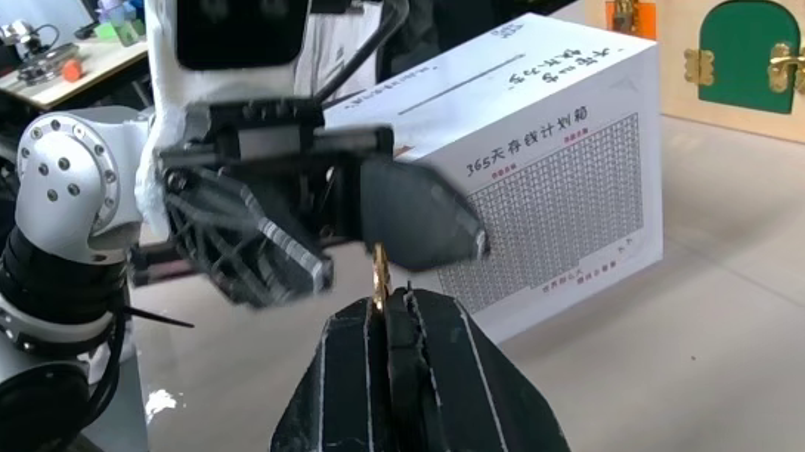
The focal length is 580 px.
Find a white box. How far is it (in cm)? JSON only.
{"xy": [535, 114], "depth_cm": 29.0}
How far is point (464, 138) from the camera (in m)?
0.288
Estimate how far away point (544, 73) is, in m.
0.310
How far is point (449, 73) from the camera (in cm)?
36.3
